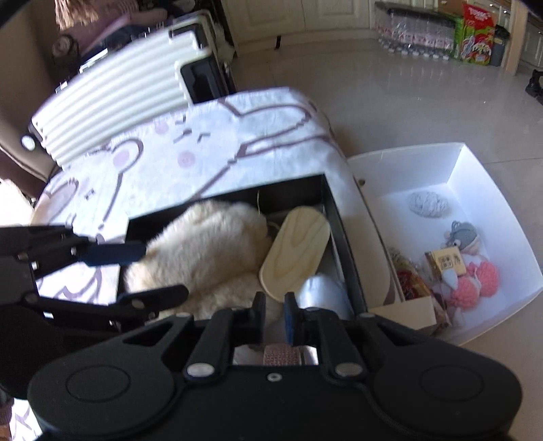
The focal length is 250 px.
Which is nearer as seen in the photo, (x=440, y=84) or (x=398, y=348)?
(x=398, y=348)

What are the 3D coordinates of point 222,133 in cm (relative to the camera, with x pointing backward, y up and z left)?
(-38.6, 16.7, 8.9)

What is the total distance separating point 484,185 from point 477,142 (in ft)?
1.10

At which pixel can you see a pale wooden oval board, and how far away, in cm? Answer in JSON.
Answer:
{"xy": [295, 252], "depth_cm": 22.2}

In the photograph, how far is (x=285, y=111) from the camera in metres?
0.39

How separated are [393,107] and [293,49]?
68.0 cm

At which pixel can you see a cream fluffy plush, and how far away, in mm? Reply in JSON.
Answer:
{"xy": [207, 251], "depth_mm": 192}

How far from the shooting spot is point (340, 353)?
0.201 ft

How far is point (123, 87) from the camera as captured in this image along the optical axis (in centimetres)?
37.3

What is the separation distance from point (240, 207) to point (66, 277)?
0.33m

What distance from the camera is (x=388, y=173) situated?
0.42m

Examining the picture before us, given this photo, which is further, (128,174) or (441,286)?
(128,174)

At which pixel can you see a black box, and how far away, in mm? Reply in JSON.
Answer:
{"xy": [343, 234], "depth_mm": 183}

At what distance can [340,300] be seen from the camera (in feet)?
0.61

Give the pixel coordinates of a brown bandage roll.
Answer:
(282, 356)

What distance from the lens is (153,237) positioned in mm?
255

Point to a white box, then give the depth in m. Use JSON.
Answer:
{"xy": [482, 190], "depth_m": 0.347}

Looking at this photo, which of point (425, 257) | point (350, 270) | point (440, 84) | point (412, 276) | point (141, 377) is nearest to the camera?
point (141, 377)

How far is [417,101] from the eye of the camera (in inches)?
25.75

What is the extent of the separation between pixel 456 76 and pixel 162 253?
4.217 feet

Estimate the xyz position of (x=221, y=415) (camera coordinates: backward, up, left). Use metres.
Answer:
(-0.041, -0.037, 0.012)

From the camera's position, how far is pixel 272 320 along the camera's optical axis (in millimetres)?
215
